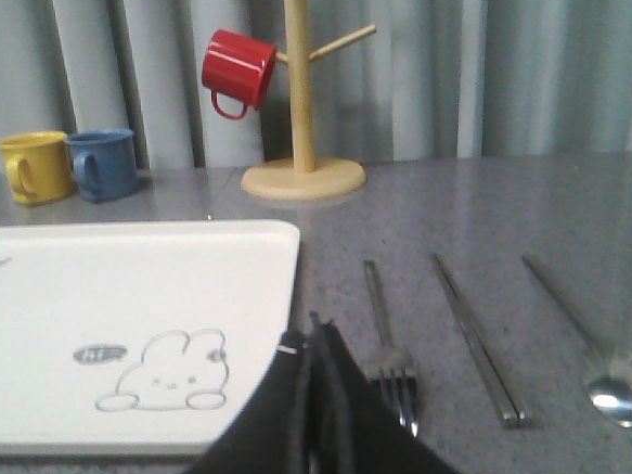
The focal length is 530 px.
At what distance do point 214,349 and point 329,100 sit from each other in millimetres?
463

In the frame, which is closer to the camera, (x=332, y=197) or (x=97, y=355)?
(x=97, y=355)

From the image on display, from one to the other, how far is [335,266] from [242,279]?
74 millimetres

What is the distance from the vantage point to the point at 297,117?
61.2 centimetres

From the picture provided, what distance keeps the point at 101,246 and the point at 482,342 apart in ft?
1.082

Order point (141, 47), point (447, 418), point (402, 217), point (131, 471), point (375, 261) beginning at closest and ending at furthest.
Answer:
point (131, 471) < point (447, 418) < point (375, 261) < point (402, 217) < point (141, 47)

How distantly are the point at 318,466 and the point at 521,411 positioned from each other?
0.196 meters

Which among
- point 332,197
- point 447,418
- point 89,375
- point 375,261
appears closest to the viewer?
point 447,418

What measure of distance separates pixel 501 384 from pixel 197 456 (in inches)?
6.10

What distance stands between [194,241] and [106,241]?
3.20 inches

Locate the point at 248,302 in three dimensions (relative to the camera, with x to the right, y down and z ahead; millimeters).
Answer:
(-46, 45, 367)

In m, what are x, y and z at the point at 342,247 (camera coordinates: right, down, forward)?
(0.022, 0.009, 0.454)

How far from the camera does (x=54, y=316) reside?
1.179 feet

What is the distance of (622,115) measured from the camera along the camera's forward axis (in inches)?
27.40

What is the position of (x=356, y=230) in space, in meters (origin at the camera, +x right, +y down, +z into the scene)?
(0.037, -0.006, 0.490)

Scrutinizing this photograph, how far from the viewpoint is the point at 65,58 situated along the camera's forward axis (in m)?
0.673

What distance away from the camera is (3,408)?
276 millimetres

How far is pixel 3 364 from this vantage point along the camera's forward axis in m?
0.310

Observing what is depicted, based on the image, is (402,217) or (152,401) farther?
(402,217)

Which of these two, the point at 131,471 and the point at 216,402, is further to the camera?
the point at 216,402

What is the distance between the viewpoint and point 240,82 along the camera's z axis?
578 mm

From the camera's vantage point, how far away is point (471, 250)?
441 millimetres

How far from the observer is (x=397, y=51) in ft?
2.176
